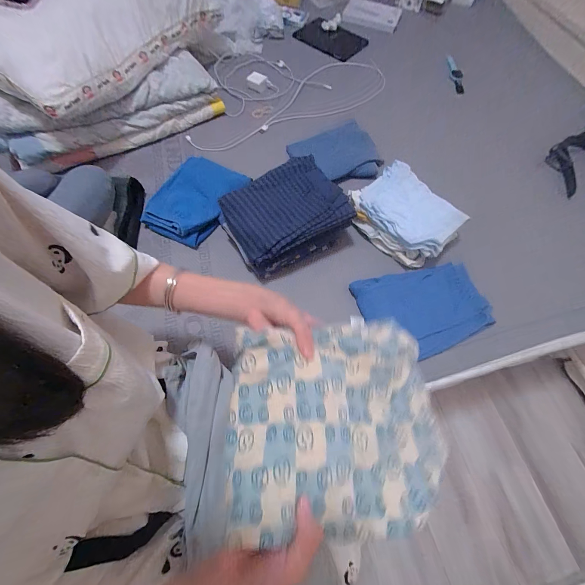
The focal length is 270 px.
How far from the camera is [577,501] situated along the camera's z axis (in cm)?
86.4

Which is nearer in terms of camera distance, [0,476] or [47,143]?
[0,476]

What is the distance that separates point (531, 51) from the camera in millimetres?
828

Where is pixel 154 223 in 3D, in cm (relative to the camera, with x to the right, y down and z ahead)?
(-33.2, -16.7, 64.1)

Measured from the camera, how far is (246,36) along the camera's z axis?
41.93 inches

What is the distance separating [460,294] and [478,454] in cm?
75.5

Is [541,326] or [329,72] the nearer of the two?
[541,326]

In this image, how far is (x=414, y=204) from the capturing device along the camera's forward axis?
2.188 ft

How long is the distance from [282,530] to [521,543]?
1.109m

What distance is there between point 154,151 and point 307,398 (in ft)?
2.767

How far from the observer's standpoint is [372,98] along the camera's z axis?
0.944 m

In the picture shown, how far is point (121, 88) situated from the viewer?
67.0cm

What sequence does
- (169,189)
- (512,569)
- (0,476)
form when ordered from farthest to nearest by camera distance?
1. (512,569)
2. (169,189)
3. (0,476)

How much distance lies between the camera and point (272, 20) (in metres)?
1.000

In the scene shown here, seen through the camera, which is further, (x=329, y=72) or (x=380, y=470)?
(x=329, y=72)

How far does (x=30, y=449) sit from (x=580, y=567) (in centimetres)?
139.7

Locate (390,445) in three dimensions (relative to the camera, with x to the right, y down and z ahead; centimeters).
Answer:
(9.9, 15.5, 27.1)

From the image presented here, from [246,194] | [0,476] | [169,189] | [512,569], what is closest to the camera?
[0,476]

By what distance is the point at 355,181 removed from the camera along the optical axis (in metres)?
0.756

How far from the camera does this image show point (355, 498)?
0.782ft

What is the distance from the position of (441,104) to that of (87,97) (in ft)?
3.716

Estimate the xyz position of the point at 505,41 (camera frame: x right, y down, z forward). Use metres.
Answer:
(0.687, -0.809, 0.862)

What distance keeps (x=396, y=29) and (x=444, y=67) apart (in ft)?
0.896
